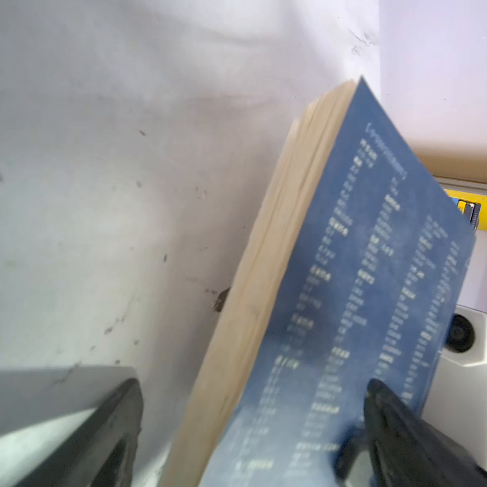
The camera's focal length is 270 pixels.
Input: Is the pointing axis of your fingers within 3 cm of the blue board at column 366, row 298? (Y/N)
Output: N.
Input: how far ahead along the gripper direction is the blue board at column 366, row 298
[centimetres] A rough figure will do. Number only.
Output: 3
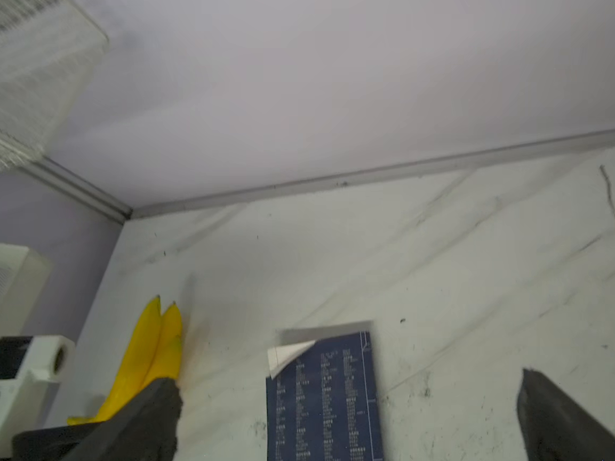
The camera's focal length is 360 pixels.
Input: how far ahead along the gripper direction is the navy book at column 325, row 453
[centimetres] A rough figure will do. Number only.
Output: 16
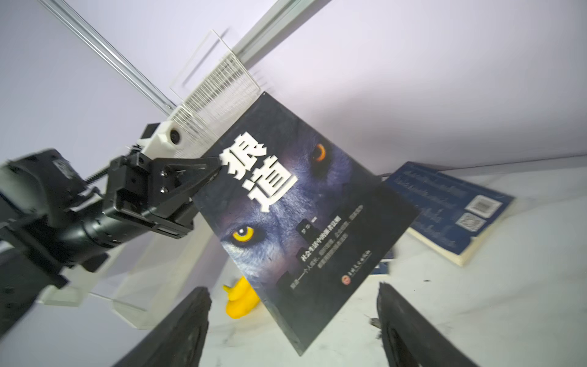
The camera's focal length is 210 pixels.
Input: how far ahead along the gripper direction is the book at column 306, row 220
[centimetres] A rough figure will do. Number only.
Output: 10
